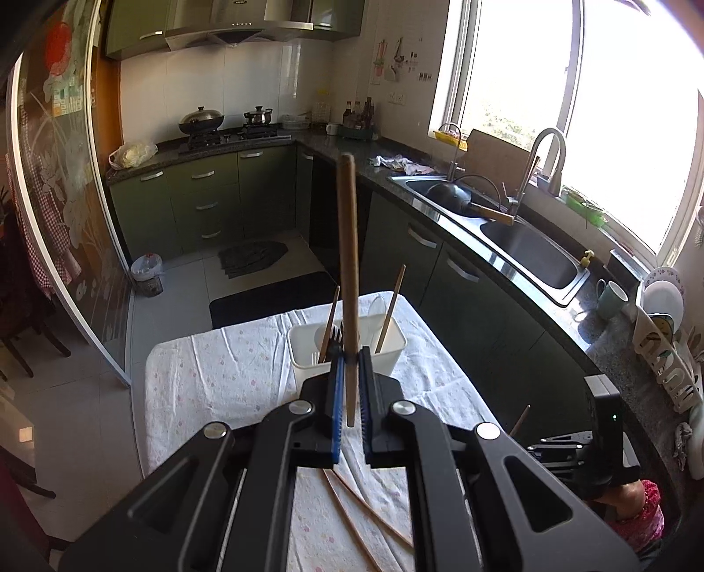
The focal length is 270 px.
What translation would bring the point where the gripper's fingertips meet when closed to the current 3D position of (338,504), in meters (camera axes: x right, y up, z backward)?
(-0.016, -0.272, -0.165)

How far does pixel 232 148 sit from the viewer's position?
1394mm

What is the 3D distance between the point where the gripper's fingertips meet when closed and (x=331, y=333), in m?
0.223

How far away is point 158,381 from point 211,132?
1733 millimetres

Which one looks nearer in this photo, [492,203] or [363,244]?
[492,203]

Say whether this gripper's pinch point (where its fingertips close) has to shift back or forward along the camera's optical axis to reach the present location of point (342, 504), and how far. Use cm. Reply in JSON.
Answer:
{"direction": "forward", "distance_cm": 16.5}

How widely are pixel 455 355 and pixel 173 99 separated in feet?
7.798

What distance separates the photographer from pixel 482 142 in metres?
1.066

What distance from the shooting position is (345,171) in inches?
3.36

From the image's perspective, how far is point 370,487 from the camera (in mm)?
319

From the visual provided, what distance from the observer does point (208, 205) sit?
1557 mm

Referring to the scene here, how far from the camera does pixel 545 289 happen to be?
0.588 meters

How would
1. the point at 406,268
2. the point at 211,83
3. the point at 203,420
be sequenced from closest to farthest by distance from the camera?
the point at 203,420 < the point at 406,268 < the point at 211,83

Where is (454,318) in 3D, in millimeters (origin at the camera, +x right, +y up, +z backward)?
(341, -95, -831)

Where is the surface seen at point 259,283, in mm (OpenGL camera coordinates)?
(-581, 39, -1681)

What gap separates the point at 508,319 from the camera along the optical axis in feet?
2.097

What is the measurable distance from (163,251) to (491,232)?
1.951 m

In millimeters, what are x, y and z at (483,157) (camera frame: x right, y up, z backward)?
(636, 623, -1062)

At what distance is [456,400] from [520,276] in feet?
1.298

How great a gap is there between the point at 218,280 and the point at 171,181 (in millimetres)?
738

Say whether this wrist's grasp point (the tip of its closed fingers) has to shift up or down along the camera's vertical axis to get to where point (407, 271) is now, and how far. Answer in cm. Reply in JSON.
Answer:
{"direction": "up", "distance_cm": 10.2}

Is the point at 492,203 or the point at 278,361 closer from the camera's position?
the point at 278,361

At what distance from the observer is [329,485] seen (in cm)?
31.8

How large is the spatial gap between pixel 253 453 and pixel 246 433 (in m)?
0.015

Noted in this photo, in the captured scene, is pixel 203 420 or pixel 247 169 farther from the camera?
pixel 247 169

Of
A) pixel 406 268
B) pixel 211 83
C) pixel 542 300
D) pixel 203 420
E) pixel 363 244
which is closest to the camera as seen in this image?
pixel 203 420

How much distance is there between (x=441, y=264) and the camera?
0.827 m
